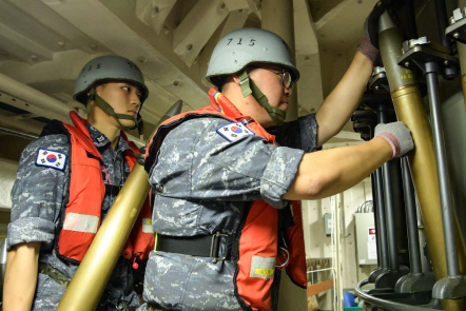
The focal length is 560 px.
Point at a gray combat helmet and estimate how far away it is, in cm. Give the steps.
Position in the image: (249, 53)
Edge pixels: (210, 58), (288, 49)
Size in pixels = √((288 - 210)² + (58 - 49)²) = 79 px
Real size ≈ 25.0 cm
Distance from the camera = focal length · real size / size in pixels = 560 · 25.0 / 79 = 177.2 cm
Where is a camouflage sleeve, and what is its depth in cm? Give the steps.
Position in the image: (222, 166)
Edge pixels: (157, 158), (295, 173)
Size in pixels = √((295 - 157)² + (173 - 158)²) = 139 px
Real size ≈ 35.1 cm
Distance from the camera = focal length · real size / size in pixels = 560 · 35.1 / 139 = 141.4 cm
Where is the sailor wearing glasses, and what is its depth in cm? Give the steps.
Position in the image: (250, 178)
Edge pixels: (172, 309), (366, 39)
Size in pixels = √((366 - 172)² + (309 - 39)²) = 332 px
Real size ≈ 87.7 cm
Distance from the camera = focal length · real size / size in pixels = 560 · 87.7 / 332 = 147.9 cm
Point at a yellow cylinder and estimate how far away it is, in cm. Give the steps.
Position in the image: (107, 246)
Edge pixels: (74, 309), (144, 171)
Size in pixels = √((144 - 74)² + (309 - 171)²) = 155 px
Real size ≈ 53.9 cm
Distance from the camera = focal length · real size / size in pixels = 560 · 53.9 / 155 = 194.7 cm
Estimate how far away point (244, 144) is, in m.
1.40
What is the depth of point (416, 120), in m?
1.54
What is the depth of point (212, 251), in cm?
144.3
